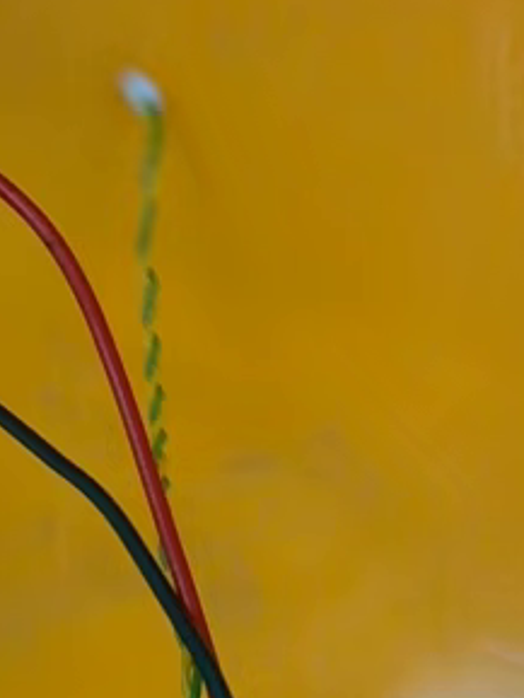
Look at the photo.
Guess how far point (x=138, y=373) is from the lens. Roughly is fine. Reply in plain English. It's about 17 centimetres away.
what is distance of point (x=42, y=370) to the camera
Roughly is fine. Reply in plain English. 17 centimetres.
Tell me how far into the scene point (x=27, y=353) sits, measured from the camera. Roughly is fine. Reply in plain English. Somewhere near 17 centimetres.
